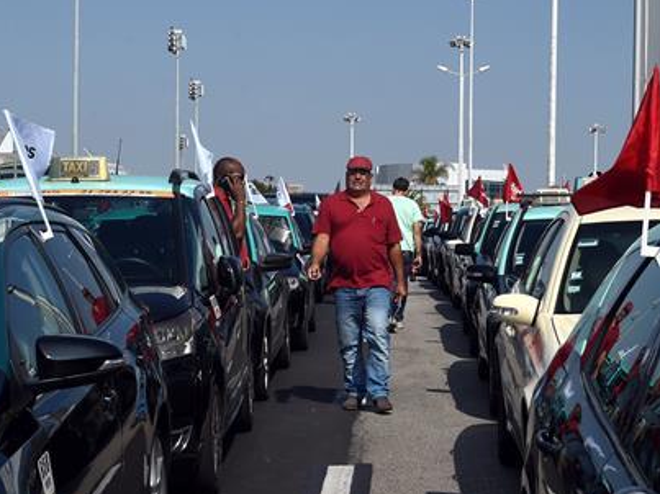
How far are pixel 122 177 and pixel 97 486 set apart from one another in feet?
17.5

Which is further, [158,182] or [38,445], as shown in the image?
[158,182]

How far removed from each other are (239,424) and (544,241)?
232 cm

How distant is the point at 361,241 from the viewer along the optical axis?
1191 cm

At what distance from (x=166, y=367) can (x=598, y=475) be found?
4.49 metres

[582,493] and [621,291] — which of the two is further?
[621,291]

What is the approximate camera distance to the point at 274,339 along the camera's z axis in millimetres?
14129

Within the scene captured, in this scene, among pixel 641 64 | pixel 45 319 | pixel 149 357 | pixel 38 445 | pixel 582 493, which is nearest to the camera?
pixel 582 493

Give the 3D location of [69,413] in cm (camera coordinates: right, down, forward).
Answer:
(-81, 52, 515)

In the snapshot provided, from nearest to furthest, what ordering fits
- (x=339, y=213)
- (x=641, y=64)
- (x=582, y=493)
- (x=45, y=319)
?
(x=582, y=493) → (x=45, y=319) → (x=339, y=213) → (x=641, y=64)

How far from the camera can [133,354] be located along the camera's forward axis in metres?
6.46

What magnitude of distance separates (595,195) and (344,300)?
5558 mm

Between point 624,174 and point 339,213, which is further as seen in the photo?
point 339,213

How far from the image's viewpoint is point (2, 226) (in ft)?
19.0

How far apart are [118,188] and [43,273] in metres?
4.04

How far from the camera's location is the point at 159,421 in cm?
676

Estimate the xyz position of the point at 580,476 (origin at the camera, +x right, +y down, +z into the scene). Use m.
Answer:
(0.60, 0.55, 3.90)

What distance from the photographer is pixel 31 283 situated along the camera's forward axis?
5.73 metres

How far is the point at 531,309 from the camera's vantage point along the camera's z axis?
8.50m

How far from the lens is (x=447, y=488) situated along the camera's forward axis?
29.7 ft

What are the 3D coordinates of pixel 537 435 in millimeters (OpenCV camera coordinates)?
(603, 549, 4750)

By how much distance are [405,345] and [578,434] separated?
46.3ft

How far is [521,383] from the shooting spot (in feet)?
27.9
